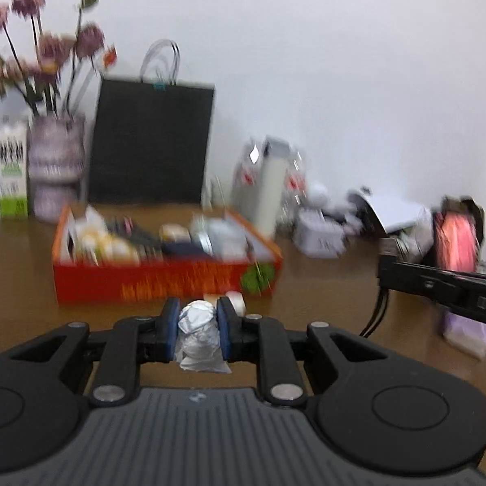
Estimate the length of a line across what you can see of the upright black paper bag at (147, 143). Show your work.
True span ≈ 24.4 cm
Edges: (91, 139), (207, 149)
Span in pixels = √((207 - 91)² + (149 - 139)²) = 116 px
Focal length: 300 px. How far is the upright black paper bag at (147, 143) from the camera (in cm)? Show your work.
Depth = focal length × true span / span in pixels = 300 × 24.4 / 116 = 63.1 cm
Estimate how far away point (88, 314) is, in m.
0.356
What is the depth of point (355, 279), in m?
0.547
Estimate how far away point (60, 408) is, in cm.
5.0
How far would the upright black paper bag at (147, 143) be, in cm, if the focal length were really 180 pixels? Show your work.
Depth = focal length × true span / span in pixels = 180 × 24.4 / 116 = 37.9 cm
